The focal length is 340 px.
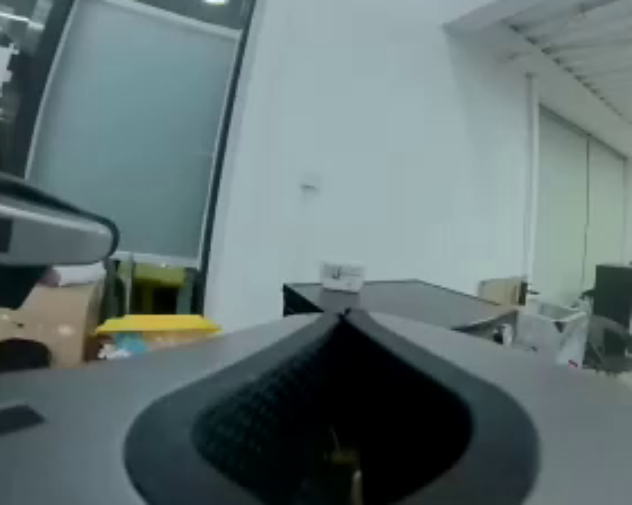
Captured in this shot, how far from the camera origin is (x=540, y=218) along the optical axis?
2.927 metres

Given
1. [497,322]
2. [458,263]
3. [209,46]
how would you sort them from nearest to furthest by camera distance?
[497,322], [209,46], [458,263]

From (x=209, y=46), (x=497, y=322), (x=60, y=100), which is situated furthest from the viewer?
(x=209, y=46)

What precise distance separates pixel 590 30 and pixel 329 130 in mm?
2300

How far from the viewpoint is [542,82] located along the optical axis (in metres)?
2.403

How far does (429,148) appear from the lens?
74.29 inches

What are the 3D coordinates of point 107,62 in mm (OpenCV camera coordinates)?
(-1074, -866, 1393)

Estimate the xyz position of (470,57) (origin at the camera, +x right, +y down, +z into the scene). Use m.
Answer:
(1.081, -1.318, 1.944)

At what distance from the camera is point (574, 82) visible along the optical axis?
2601 mm

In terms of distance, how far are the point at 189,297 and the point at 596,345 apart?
3151 millimetres

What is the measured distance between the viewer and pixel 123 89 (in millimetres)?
1460

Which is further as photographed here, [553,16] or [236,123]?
[553,16]

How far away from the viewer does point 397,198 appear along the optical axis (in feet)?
6.032

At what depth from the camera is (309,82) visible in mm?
1487

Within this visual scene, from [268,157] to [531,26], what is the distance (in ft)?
7.601

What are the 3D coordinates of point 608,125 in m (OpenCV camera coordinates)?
(3.767, -1.394, 3.234)

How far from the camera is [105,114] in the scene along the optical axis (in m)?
1.456

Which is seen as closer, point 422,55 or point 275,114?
point 275,114

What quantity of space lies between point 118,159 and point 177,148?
297 mm

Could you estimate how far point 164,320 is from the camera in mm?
1115

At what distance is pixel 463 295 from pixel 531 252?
5.929 ft

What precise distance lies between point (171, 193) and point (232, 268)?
0.539m

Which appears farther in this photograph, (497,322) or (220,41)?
(220,41)
